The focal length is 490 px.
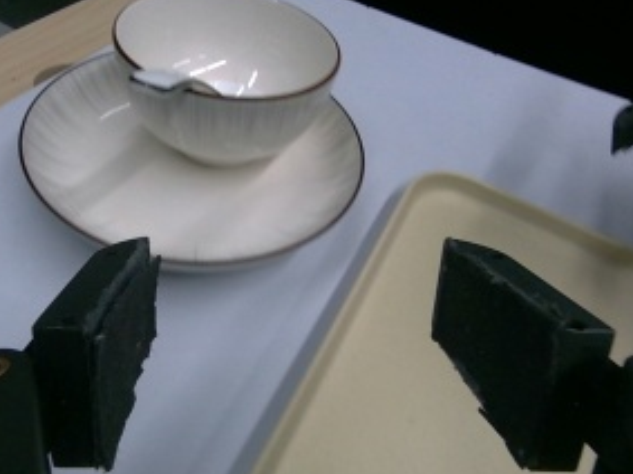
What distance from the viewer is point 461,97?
39.6cm

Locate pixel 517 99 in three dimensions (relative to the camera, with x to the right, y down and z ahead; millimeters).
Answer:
(159, -110, 411)

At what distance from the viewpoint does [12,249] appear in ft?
0.702

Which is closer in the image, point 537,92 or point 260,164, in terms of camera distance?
point 260,164

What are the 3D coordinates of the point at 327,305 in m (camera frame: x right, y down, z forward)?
(0.005, 0.033, 0.237)

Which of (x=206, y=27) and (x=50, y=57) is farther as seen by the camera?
(x=50, y=57)

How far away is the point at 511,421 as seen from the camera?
0.266ft

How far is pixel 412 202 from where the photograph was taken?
0.294 meters

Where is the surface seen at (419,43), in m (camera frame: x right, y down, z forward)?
(0.089, -0.171, 0.445)

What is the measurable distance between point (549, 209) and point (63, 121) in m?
0.297

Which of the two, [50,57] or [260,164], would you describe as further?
[50,57]

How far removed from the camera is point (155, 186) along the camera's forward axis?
0.835 ft

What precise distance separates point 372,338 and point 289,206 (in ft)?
0.278

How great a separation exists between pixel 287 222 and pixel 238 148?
0.158 feet

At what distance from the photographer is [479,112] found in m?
0.386

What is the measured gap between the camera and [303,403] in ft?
0.641

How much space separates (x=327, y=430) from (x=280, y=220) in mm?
110

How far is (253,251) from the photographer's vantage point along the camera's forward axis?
236 mm

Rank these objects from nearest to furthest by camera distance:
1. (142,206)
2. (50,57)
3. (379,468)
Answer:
1. (379,468)
2. (142,206)
3. (50,57)

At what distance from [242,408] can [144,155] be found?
0.508 ft

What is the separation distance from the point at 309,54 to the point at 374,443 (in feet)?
0.659

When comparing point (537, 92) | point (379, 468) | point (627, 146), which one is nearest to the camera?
point (379, 468)

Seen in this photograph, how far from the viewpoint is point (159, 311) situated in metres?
0.213
